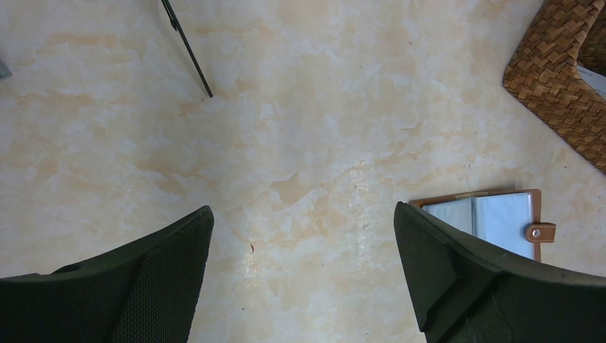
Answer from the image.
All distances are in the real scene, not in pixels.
**Give me the direct distance from point (552, 68) to point (339, 184).**
245 millimetres.

**How far is point (418, 76) located from point (467, 247)?**
287 millimetres.

**Let me know the depth of point (43, 47).**
254 millimetres.

**In the actual world, point (43, 47) is how far from point (142, 301)?**
283 millimetres.

**distance camera point (552, 68)**
309 millimetres.

